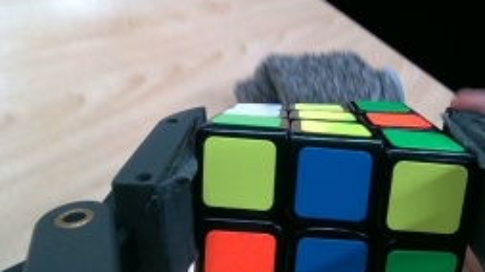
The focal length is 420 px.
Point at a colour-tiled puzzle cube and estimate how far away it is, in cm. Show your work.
Pixel: (330, 200)
Endpoints: (196, 231), (464, 231)
Size in pixels = 464 - 196 = 268 px
Physical size ~ 5.4 cm
Distance = focal length * physical size / size in pixels = 420 * 5.4 / 268 = 8.5 cm
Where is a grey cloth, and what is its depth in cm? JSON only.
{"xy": [315, 77], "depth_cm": 25.6}
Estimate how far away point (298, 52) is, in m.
0.42
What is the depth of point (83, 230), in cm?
6.5
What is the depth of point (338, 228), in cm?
8.4
